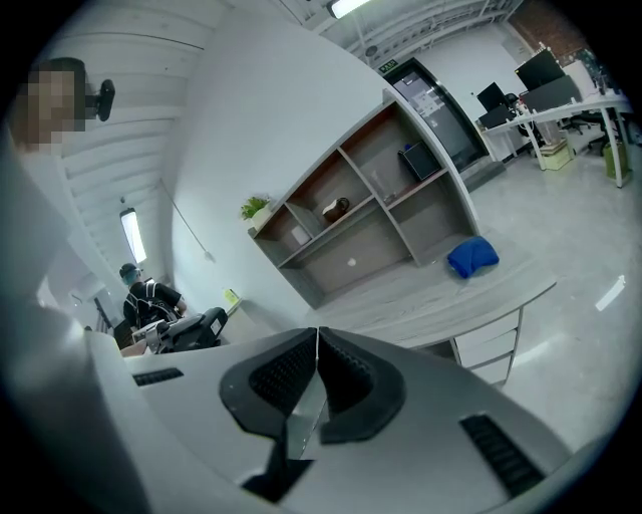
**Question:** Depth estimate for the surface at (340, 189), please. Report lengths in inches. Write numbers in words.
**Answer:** twenty-six inches

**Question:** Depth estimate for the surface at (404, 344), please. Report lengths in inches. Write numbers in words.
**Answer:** thirteen inches

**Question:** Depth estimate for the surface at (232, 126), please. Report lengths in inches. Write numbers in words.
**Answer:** twenty-seven inches

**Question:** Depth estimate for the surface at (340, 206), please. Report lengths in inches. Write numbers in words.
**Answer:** twenty-four inches

